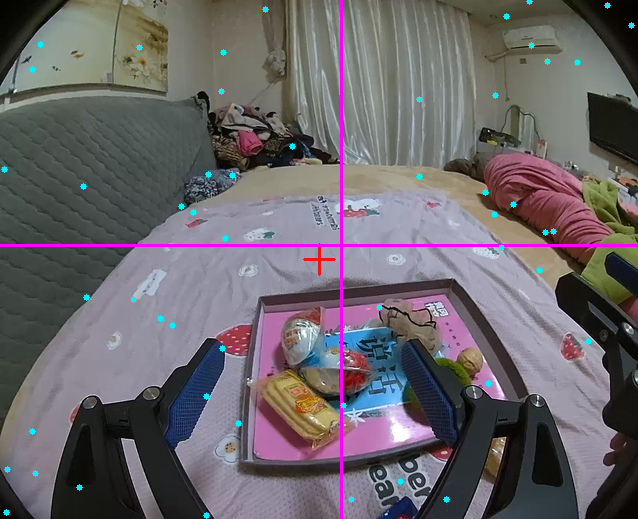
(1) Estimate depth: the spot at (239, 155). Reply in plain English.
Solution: 142 centimeters or so.
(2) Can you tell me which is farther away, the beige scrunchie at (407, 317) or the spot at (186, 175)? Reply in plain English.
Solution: I think the spot at (186, 175).
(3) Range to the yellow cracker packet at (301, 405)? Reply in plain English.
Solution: Estimated at 20 centimeters.
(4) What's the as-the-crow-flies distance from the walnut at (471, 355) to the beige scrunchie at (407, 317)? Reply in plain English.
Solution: Straight line: 10 centimeters.
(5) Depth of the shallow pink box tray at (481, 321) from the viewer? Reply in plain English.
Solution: Maybe 28 centimeters.
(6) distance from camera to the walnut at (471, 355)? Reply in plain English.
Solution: Estimated at 23 centimeters.
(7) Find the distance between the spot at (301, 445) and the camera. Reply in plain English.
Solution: That's 20 centimeters.
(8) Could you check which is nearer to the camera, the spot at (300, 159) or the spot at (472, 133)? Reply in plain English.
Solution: I'd say the spot at (300, 159).
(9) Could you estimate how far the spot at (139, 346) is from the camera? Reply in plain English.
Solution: 29 centimeters, roughly.
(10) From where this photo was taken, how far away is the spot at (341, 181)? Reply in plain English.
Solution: Depth: 102 centimeters.
